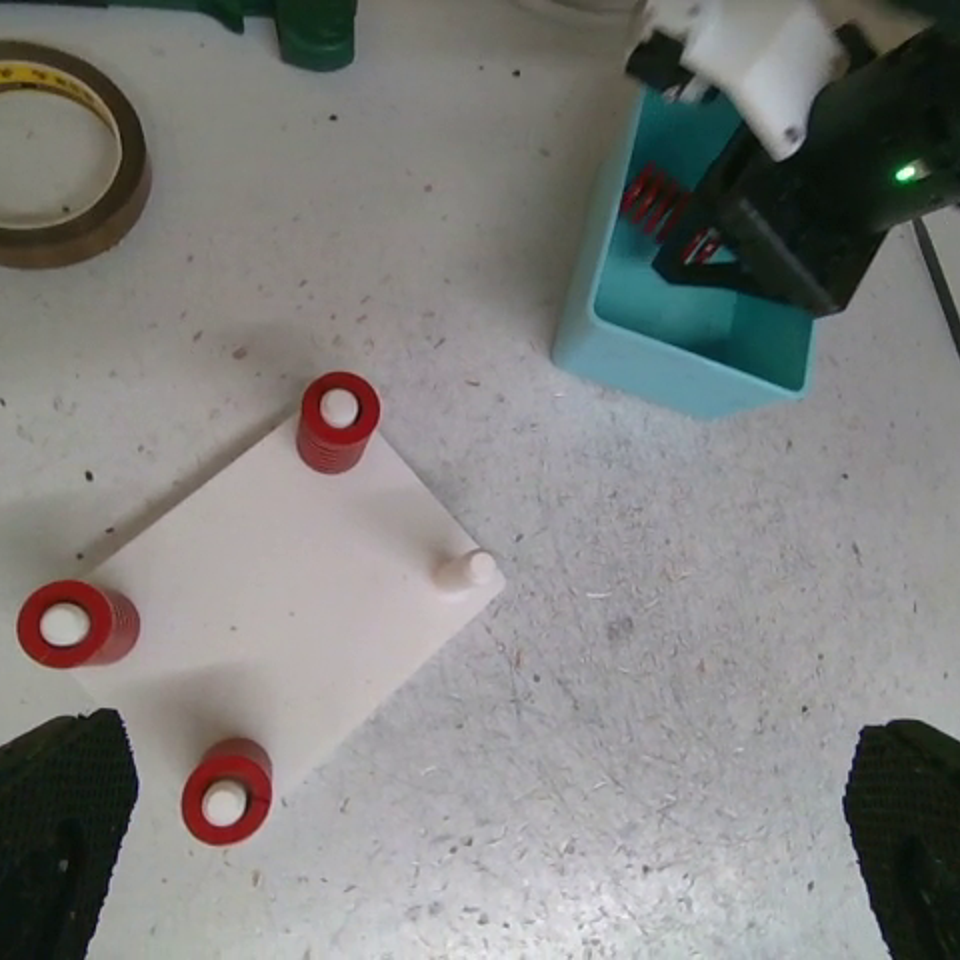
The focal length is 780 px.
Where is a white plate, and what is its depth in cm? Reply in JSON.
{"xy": [291, 601], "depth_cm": 33.1}
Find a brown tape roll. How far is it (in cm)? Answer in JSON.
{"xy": [21, 151], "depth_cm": 35.1}
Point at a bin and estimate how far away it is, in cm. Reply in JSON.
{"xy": [681, 361], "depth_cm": 34.0}
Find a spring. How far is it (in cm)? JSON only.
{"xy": [649, 197], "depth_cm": 35.4}
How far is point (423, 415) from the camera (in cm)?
37.4
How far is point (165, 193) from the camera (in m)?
0.364
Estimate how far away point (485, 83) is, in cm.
41.7
